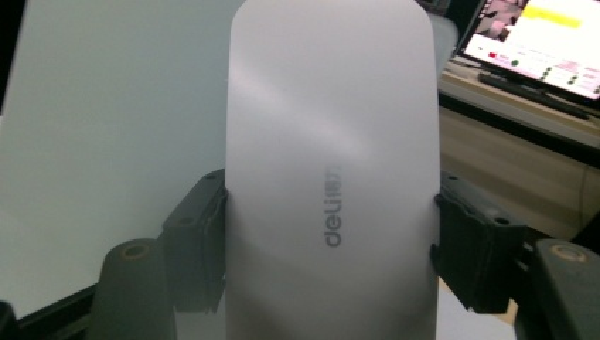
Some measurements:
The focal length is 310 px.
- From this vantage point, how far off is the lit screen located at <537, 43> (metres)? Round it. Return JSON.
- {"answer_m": 1.40}
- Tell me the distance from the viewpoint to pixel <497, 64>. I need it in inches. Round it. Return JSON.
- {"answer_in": 59}
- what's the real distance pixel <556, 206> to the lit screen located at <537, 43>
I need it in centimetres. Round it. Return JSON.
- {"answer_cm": 76}
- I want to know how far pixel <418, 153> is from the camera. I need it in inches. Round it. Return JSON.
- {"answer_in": 3}
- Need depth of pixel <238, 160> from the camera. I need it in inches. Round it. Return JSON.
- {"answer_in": 3}
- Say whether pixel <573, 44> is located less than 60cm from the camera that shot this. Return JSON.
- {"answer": false}
